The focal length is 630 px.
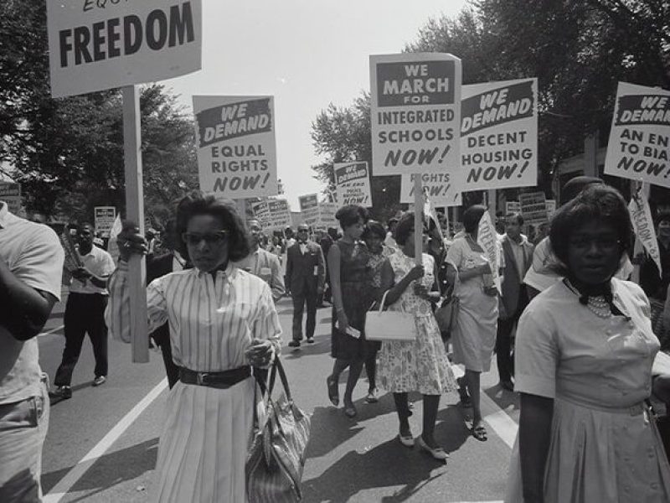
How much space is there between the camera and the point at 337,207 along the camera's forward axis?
63.6 ft

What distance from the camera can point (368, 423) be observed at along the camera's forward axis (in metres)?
5.93

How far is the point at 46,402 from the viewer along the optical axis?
260cm

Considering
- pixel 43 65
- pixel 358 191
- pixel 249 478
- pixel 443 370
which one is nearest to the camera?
pixel 249 478

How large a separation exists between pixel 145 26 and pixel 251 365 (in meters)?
1.93

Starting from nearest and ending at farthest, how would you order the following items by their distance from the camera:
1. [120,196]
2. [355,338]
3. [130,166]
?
1. [130,166]
2. [355,338]
3. [120,196]

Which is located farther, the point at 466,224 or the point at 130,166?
the point at 466,224

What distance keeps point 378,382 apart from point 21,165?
25.6 metres

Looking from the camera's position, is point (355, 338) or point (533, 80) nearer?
point (355, 338)

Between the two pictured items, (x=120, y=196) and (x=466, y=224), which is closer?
(x=466, y=224)

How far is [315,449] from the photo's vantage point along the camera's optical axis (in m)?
5.23

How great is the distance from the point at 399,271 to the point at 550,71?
17310mm

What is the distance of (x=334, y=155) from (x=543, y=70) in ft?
89.1

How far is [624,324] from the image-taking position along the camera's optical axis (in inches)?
84.7

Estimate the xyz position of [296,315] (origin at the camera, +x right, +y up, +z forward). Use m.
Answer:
(-0.65, -1.07, 10.45)

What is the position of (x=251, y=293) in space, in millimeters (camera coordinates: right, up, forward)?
(-387, -196, 2912)

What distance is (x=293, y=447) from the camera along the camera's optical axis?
8.89 feet

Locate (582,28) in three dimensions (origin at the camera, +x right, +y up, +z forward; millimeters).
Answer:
(7779, 6989, 19719)

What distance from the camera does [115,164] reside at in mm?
28875

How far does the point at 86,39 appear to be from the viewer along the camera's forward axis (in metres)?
3.42

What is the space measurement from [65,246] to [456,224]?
1921 centimetres

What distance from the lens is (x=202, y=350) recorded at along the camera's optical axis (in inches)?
108

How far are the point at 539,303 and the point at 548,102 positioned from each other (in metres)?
21.9
